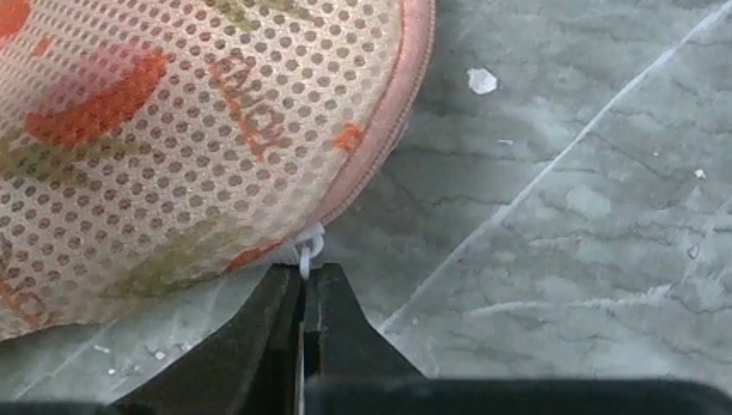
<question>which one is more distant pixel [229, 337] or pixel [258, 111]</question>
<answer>pixel [258, 111]</answer>
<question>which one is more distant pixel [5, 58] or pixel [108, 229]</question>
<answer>pixel [5, 58]</answer>
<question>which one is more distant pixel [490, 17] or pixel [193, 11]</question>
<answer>pixel [490, 17]</answer>
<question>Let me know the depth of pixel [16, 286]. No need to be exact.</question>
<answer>14 cm</answer>
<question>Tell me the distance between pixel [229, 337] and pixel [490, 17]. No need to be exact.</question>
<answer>12 cm</answer>
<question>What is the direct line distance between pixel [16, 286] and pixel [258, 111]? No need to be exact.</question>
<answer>6 cm</answer>
